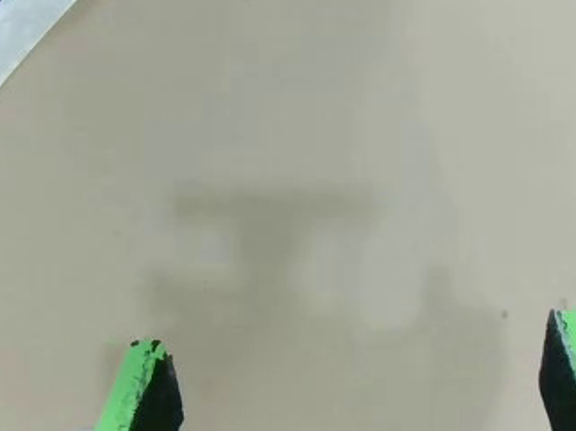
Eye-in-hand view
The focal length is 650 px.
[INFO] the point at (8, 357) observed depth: 23.9cm
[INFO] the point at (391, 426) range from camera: 25.1cm
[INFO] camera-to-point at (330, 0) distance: 26.4cm
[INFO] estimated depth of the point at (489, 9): 27.1cm
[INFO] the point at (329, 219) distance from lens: 25.6cm
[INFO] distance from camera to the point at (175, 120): 25.4cm
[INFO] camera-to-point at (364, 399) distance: 25.1cm
